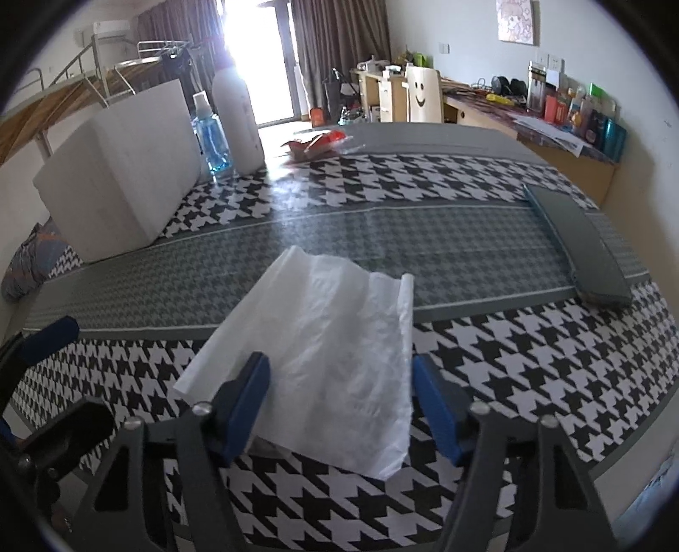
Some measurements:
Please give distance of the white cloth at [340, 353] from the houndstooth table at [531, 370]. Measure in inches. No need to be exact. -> 4
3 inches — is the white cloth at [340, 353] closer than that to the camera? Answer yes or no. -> No.
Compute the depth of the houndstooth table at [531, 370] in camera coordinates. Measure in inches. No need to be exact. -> 4
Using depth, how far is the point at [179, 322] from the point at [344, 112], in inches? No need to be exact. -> 101
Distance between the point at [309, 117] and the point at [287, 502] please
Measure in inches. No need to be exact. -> 143
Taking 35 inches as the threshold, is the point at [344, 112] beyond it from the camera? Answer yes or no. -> Yes.
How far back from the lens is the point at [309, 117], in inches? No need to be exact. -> 112
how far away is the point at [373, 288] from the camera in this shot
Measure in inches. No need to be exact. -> 6
